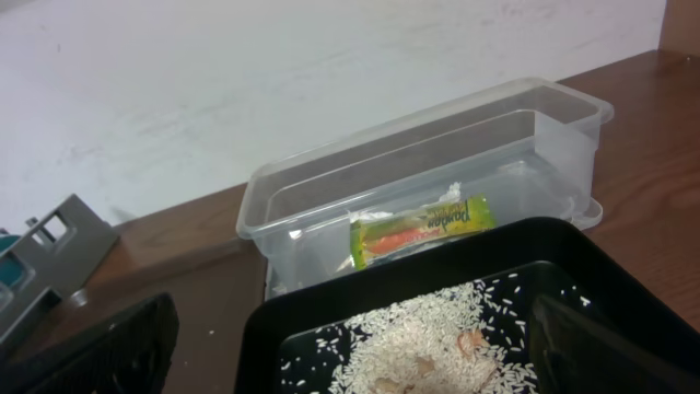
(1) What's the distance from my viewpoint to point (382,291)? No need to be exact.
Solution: 31 centimeters
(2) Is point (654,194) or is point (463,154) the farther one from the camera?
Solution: point (463,154)
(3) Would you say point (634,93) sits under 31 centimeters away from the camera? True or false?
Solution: false
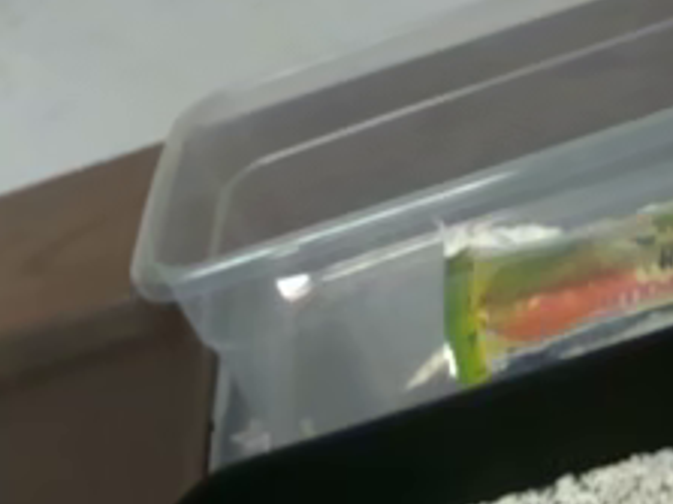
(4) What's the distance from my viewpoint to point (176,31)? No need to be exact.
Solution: 60 centimeters
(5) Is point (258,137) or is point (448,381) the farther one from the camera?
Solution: point (258,137)
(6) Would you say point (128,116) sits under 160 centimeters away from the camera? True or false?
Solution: true
